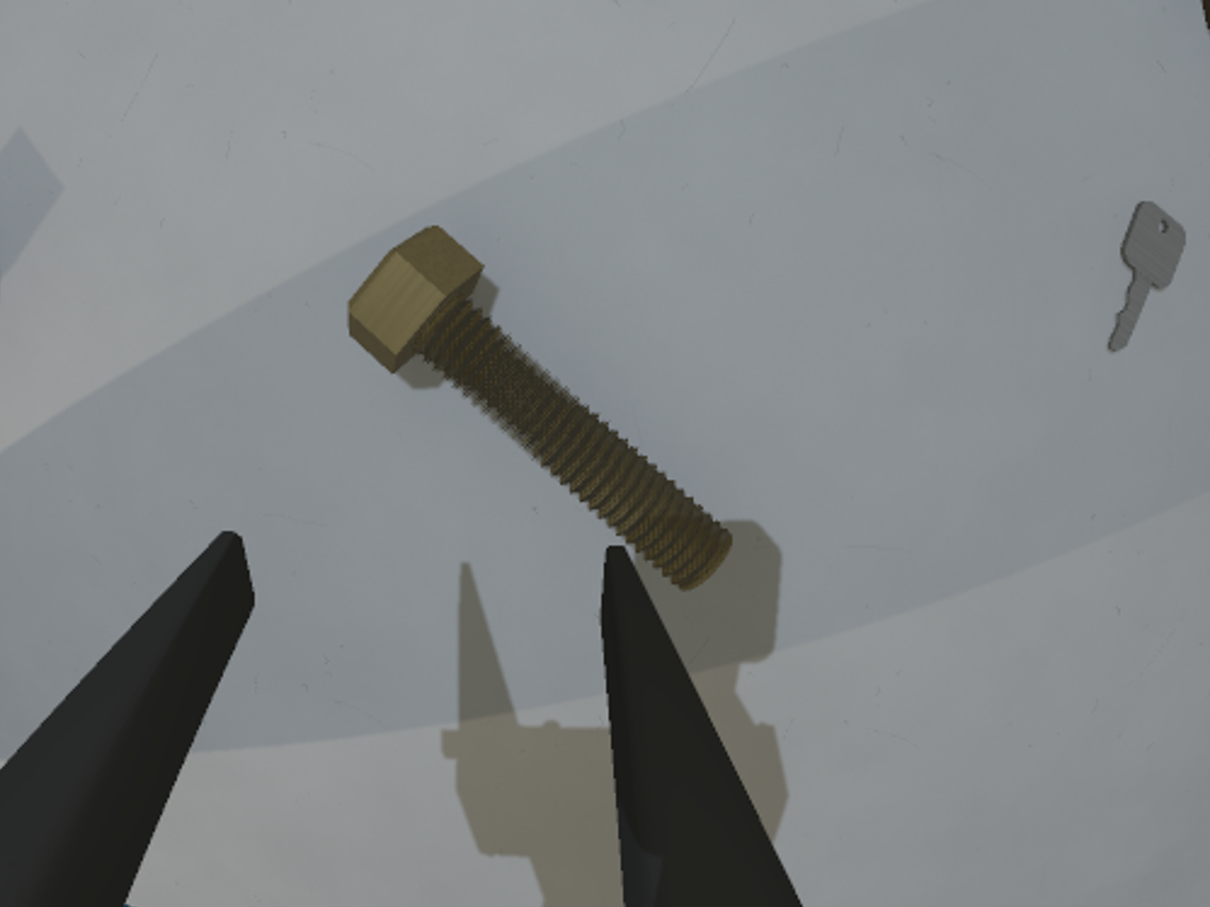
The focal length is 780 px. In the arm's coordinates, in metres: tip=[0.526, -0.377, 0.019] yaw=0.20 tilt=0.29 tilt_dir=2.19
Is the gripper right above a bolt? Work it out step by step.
Bolt: pixel (522, 396)
Spot straight below the gripper: (517, 435)
Gap right in the picture ≈ 0.002 m
Gap up in the picture ≈ 0.010 m
Picture right, in the arm's axes = (cos(yaw), sin(yaw)) = (cos(0.20), sin(0.20)) = (0.980, 0.199)
Picture up, in the arm's axes = (-sin(yaw), cos(yaw)) = (-0.199, 0.980)
Move = gap right * picture right + gap up * picture up = 0.002 * (0.980, 0.199) + 0.010 * (-0.199, 0.980) = (0.000, 0.010) m
Target = tip + move = (0.526, -0.377) + (0.000, 0.010) = (0.526, -0.367) m
Length of the move = sqrt(0.000^2 + 0.010^2) = 0.010 m
Lined up (within 0.02 m)? 0.010 < 0.02, so yes
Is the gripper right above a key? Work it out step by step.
Key: pixel (1145, 263)
Spot straight below the gripper: (517, 435)
Gap right in the picture ≈ 0.180 m
Gap up in the picture ≈ 0.050 m
Picture right, in the arm's axes = (cos(yaw), sin(yaw)) = (cos(0.20), sin(0.20)) = (0.980, 0.199)
Picture up, in the arm's axes = (-sin(yaw), cos(yaw)) = (-0.199, 0.980)
Move = gap right * picture right + gap up * picture up = 0.180 * (0.980, 0.199) + 0.050 * (-0.199, 0.980) = (0.166, 0.085) m
Target = tip + move = (0.526, -0.377) + (0.166, 0.085) = (0.692, -0.292) m
Length of the move = sqrt(0.166^2 + 0.085^2) = 0.186 m
Lined up (within 0.02 m)? 0.186 >= 0.02, so no
